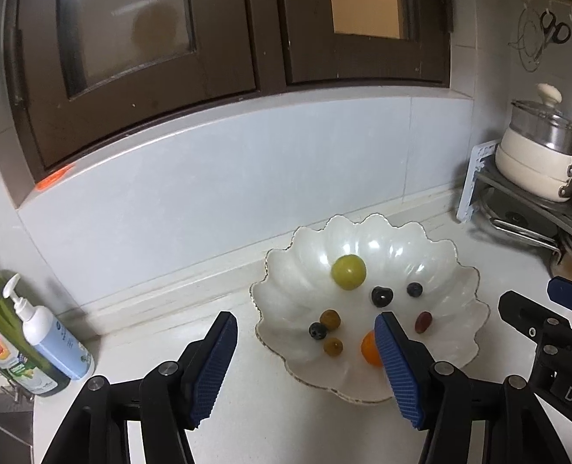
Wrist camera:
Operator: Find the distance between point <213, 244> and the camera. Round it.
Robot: Approx. 37 cm.
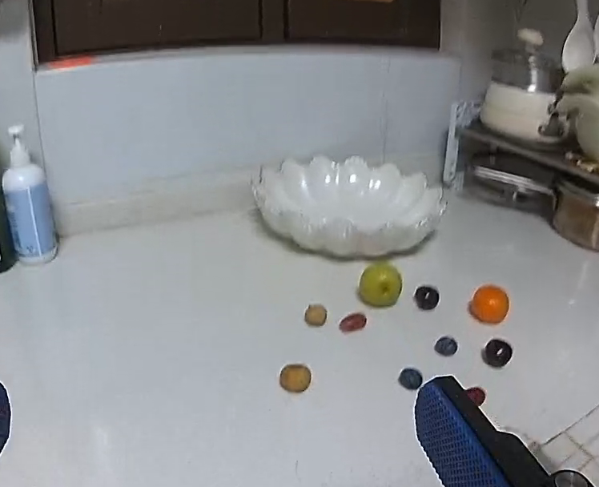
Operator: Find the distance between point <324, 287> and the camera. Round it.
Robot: Approx. 59 cm.
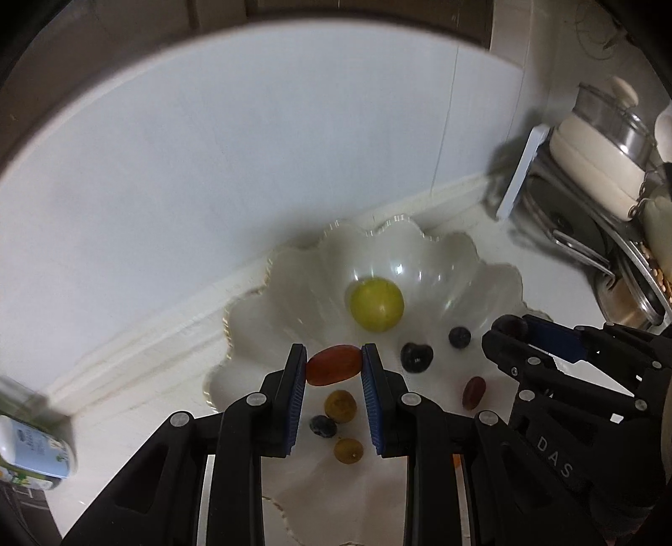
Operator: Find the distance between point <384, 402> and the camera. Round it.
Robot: Approx. 8 cm.
